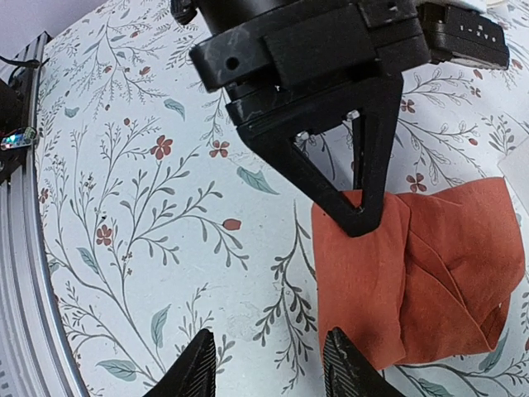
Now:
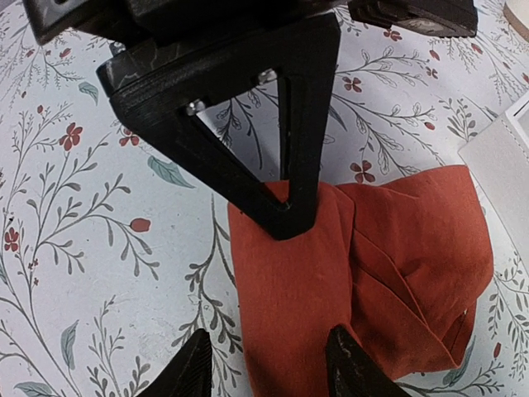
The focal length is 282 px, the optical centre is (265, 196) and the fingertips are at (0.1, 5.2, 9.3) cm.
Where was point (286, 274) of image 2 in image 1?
[357, 263]
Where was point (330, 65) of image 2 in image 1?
[395, 106]
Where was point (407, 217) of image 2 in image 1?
[453, 221]
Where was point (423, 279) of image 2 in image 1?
[465, 274]
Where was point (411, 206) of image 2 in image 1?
[455, 212]
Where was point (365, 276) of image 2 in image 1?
[418, 269]
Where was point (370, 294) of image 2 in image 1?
[421, 283]
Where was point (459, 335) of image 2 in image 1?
[495, 324]
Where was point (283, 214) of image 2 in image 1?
[357, 216]
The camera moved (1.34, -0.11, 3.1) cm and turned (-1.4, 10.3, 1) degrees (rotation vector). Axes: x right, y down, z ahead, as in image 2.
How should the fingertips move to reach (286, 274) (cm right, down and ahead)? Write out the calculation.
Same point in image 1: (357, 263)
Lens distortion: too large to triangulate
Depth ~ 10.4 cm
Right of the camera = (x - centre x) * depth / focal length = (286 - 265) * 10.4 / 282 = 0.8 cm
Down from the camera = (y - centre y) * depth / focal length = (274 - 196) * 10.4 / 282 = 2.9 cm
From the fingertips = (right, down, depth) - fingertips = (0.8, 2.9, 10.4) - (0.1, 5.2, 9.3) = (0.7, -2.3, 1.1) cm
If I closed now, would that point be between the fingertips? no
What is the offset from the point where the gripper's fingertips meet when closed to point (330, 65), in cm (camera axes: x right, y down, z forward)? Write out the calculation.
Same point in image 1: (395, 106)
Lens distortion: significant, but it mostly cancels in the depth
Without the rotation = (395, 106) rotated by (1.4, -10.3, -1) degrees = (337, 102)
Disparity in y = 102 - 65 = 37 px
Pixels from centre = 102 - 196 = -94 px
Depth = (focal length * move down - pixels from centre * move ahead) / disparity = (282 * (-0.11) - (-94) * 3.1) / 37 = (-31.02 - (-291.4)) / 37 = 260.38 / 37 = 7.0 cm
Right of the camera ~ 1.8 cm
Down from the camera ~ -3.6 cm
From the fingertips = (right, down, depth) - fingertips = (1.8, -3.6, 7.0) - (0.1, 5.2, 9.3) = (1.7, -8.8, -2.3) cm
If I closed now, would that point be between the fingertips? no
